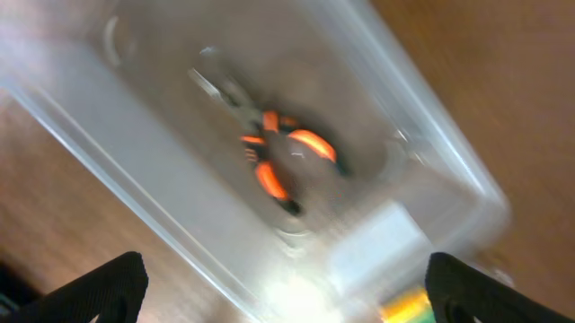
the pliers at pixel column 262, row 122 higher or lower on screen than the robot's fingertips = higher
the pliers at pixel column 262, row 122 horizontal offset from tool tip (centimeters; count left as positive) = 2.2
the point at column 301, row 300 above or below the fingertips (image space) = below
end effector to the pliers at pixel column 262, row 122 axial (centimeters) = 19.1
